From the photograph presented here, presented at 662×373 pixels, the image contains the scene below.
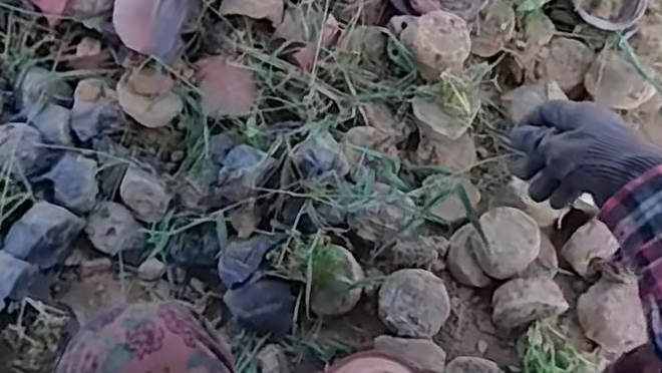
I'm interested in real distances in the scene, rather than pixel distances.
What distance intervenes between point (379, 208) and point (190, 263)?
0.747 ft

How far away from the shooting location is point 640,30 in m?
0.84

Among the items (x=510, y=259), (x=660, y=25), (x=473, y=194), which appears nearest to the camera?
(x=510, y=259)

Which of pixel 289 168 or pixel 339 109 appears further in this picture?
pixel 339 109

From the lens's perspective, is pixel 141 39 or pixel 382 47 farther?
pixel 382 47

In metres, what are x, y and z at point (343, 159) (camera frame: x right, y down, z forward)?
(0.014, -0.031, 0.744)

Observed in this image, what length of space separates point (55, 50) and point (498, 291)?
60.1 centimetres

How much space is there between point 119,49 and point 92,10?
53 millimetres

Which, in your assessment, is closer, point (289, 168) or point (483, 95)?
point (289, 168)

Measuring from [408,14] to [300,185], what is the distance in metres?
0.28

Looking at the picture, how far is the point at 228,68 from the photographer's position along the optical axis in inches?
30.41

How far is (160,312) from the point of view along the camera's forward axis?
0.40 metres

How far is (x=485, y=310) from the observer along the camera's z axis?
740 millimetres

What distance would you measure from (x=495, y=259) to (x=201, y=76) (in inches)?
16.09

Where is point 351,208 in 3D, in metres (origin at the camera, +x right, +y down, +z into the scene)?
(0.024, 0.025, 0.742)

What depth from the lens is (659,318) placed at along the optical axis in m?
0.36

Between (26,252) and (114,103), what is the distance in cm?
19.5

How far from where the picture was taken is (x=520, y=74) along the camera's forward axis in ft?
2.75

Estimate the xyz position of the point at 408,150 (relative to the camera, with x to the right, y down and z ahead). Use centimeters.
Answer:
(9.7, -4.4, 80.6)

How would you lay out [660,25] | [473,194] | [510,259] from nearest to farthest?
1. [510,259]
2. [473,194]
3. [660,25]

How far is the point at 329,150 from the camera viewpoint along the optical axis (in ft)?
2.37

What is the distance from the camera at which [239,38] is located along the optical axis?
783mm

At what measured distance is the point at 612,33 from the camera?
83.2cm
